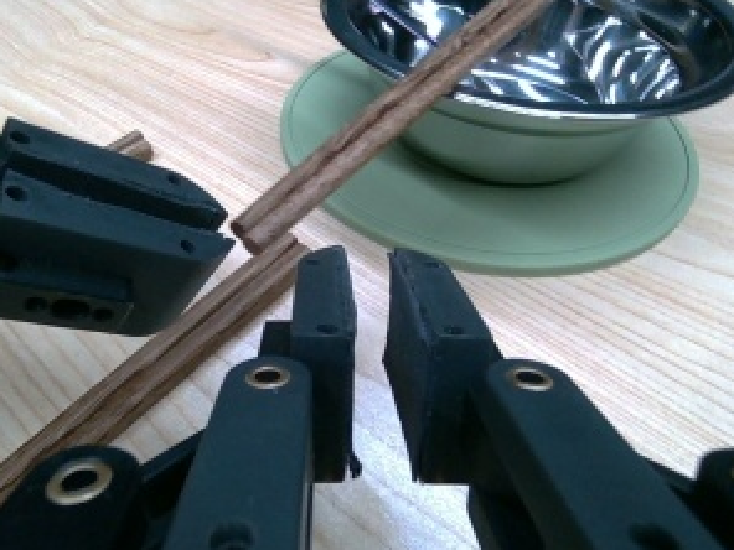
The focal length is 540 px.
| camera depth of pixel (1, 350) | 14.3 cm |
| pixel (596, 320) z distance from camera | 16.4 cm |
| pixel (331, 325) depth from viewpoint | 7.5 cm |
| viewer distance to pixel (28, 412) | 13.1 cm |
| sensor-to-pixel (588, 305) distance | 16.7 cm |
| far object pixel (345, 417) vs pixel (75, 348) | pixel (75, 348) |
